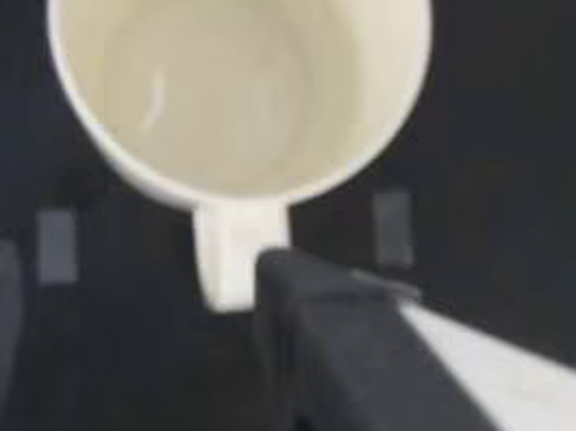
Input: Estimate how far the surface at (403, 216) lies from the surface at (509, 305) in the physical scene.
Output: 37 mm.
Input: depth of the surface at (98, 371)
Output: 359 mm.
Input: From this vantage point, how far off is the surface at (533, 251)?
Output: 380 mm.
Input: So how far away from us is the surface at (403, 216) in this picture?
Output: 376 mm.
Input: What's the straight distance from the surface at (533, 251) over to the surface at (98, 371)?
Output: 120 mm.
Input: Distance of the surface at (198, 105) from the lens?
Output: 370 mm.
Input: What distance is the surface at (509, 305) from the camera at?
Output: 377 mm.
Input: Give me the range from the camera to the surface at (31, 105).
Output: 364 mm.
